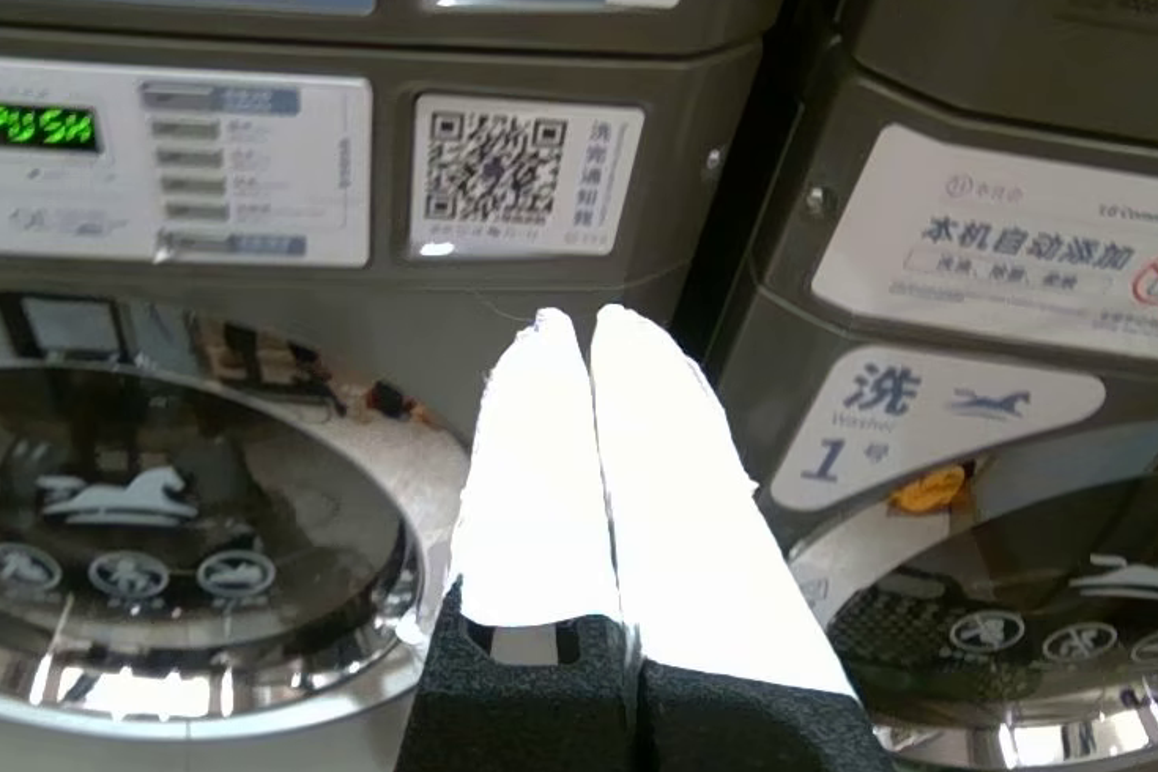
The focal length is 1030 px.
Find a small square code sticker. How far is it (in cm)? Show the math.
Position in the image: (522, 164)
Opposite edges: (417, 175), (628, 186)
Size in the image = sqrt((628 - 417)^2 + (186 - 175)^2) = 211 px
Real size ≈ 9.8 cm
Distance from the camera = focal length * real size / size in the image = 1030 * 9.8 / 211 = 47.8 cm
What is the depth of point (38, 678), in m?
0.812
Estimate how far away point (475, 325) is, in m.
0.541
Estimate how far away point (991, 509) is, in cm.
63.6
